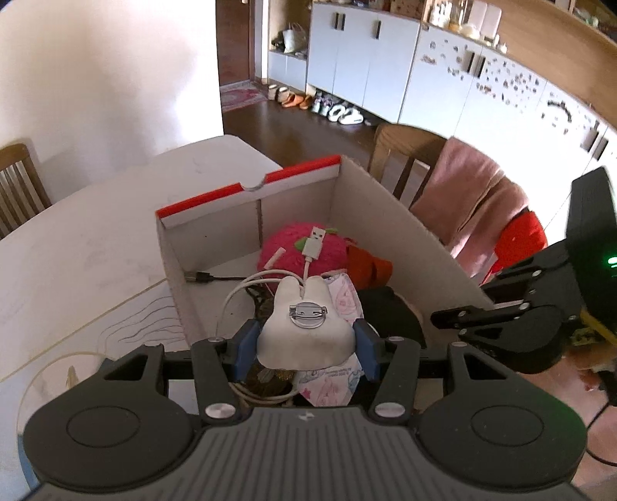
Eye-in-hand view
nearest to cam (the white table seen at (77, 246)|the white rabbit-shaped brooch seen at (304, 328)): white rabbit-shaped brooch
nearest to cam (the open cardboard box seen at (370, 200)|the spot at pixel (459, 204)): open cardboard box seen at (370, 200)
nearest to cam (the spot at pixel (282, 320)|the spot at pixel (332, 174)): spot at pixel (282, 320)
nearest to cam (the spot at pixel (171, 325)|the spot at pixel (365, 128)): spot at pixel (171, 325)
nearest to cam (the spot at pixel (228, 55)|the spot at pixel (71, 216)): spot at pixel (71, 216)
real distance the white rabbit-shaped brooch seen at (304, 328) to the open cardboard box seen at (370, 200) (cm): 20.4
3D distance between the spot at pixel (171, 325) and the white table seen at (77, 246) (cm): 22.2
